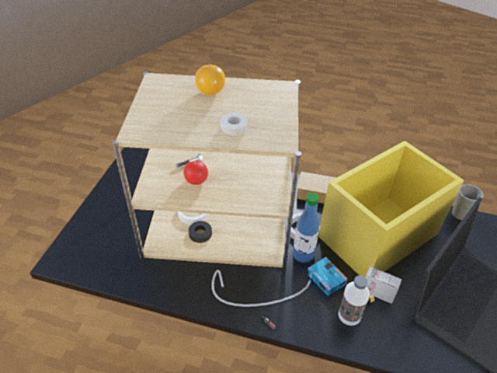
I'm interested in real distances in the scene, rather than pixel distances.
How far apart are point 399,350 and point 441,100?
242.2 centimetres

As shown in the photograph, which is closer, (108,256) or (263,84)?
(263,84)

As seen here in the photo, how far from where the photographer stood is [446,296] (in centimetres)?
120.5

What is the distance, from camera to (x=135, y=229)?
3.925ft

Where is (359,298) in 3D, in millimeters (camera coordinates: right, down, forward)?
(260, 262, 1077)

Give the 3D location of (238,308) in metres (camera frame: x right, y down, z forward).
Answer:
(-0.027, 0.313, 1.181)

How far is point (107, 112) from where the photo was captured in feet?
9.665

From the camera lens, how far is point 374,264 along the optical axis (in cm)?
118.4

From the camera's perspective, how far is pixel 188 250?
51.00 inches

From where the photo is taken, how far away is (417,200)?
1368 mm

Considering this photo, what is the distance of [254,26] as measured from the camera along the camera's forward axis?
12.638ft

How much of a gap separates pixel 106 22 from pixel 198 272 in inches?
95.36

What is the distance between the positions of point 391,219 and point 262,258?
1.410 feet

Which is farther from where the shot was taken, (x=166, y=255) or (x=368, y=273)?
(x=166, y=255)

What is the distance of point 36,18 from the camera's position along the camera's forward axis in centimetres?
272.8

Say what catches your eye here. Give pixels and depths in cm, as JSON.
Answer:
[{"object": "box", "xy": [327, 276], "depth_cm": 122.4}]

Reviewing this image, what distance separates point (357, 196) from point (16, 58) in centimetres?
235.3
